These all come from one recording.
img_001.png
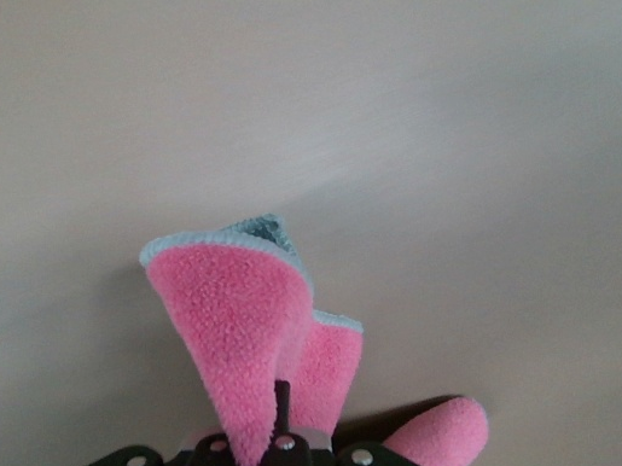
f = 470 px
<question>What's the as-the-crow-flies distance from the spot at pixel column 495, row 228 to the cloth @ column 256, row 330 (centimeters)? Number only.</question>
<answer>15.7</answer>
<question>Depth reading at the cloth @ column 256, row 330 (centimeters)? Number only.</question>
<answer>13.0</answer>
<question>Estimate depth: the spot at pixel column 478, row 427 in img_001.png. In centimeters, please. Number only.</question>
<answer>22.4</answer>
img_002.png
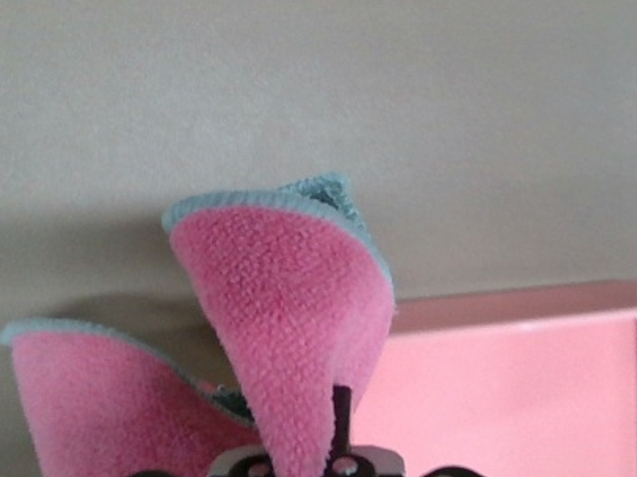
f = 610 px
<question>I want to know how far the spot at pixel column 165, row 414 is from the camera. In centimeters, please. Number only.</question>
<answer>19.4</answer>
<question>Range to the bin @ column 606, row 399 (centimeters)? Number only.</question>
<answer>36.5</answer>
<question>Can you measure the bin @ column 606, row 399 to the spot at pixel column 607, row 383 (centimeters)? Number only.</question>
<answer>1.0</answer>
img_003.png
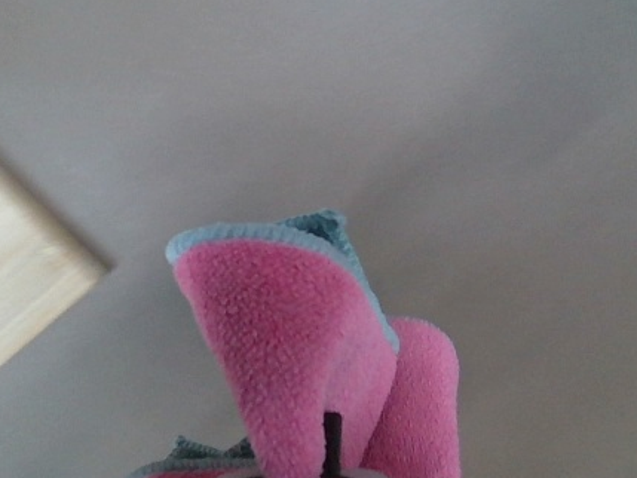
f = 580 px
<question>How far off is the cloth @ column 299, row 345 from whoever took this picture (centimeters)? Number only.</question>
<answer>13.1</answer>
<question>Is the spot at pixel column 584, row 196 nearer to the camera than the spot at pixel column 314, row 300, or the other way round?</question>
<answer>spot at pixel column 314, row 300</answer>
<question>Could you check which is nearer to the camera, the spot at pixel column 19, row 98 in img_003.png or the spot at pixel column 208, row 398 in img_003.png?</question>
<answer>spot at pixel column 19, row 98 in img_003.png</answer>
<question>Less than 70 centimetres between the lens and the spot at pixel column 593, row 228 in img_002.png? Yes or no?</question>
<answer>Yes.</answer>
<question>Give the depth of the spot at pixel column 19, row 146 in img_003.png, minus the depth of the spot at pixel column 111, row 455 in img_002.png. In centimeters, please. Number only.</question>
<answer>18.4</answer>
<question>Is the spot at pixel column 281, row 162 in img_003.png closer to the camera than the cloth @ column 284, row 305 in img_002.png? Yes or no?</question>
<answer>No.</answer>
